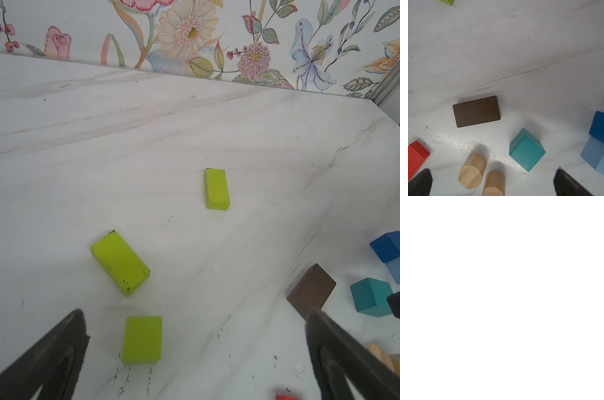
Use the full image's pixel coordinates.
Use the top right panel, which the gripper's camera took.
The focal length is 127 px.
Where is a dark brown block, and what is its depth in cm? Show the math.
Pixel: (476, 111)
Endpoints: (454, 116), (499, 107)
Size in the image = sqrt((499 - 454)^2 + (116 - 107)^2) = 46 px
Actual size: about 6.0 cm
Depth = focal length * actual size / size in the image = 127 * 6.0 / 46 = 16.6 cm
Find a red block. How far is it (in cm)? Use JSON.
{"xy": [409, 163], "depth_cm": 18.6}
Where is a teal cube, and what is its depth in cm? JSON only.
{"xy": [527, 149], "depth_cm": 14.5}
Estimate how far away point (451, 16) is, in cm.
17.2
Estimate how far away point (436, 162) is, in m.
0.20
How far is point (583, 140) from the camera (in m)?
0.16
